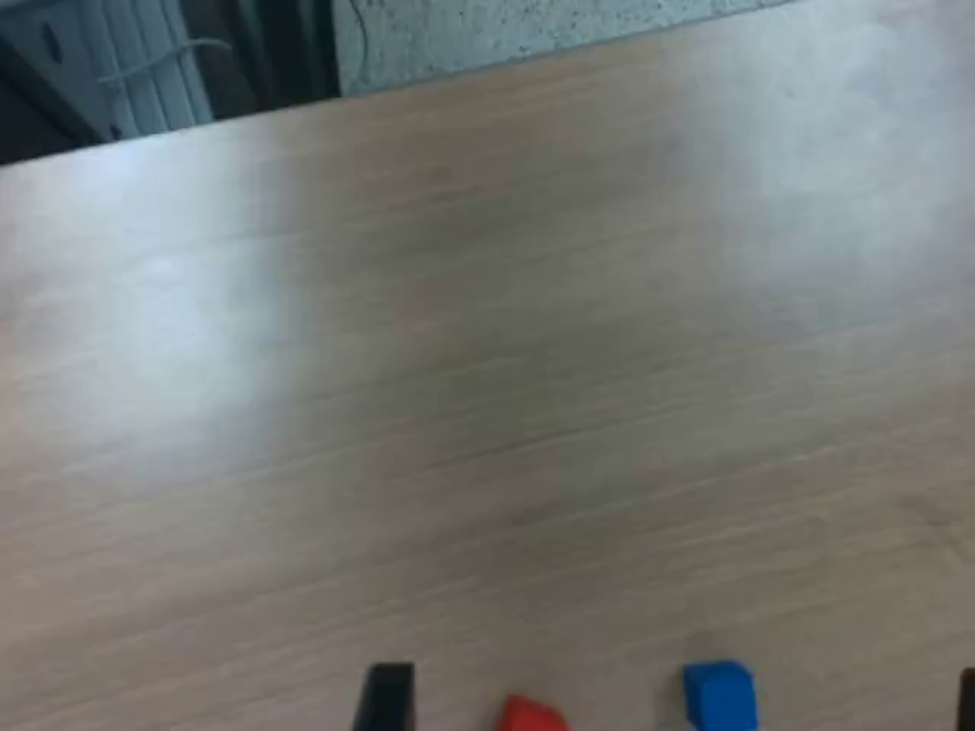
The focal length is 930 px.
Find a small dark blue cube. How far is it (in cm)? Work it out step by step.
Pixel: (719, 689)
Endpoints: (686, 695), (754, 695)
Size in pixels = 754 − 686 = 68 px
Physical size ≈ 3.1 cm
Depth = focal length × physical size / size in pixels = 930 × 3.1 / 68 = 42.4 cm
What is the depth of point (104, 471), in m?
0.42
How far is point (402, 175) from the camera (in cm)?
44.7
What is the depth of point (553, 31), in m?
1.20
